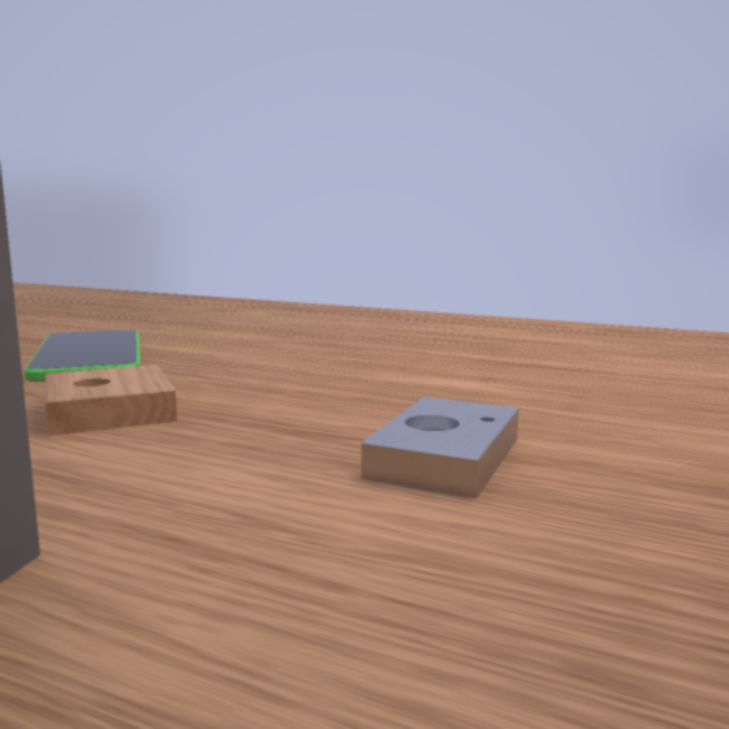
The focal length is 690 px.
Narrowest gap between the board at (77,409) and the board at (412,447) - 11.9 cm
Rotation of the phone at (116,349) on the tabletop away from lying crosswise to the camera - 72°
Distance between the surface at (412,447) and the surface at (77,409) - 17.1 cm
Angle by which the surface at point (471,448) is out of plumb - 90°
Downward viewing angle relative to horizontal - 12°
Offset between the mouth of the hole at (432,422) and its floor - 0.7 cm
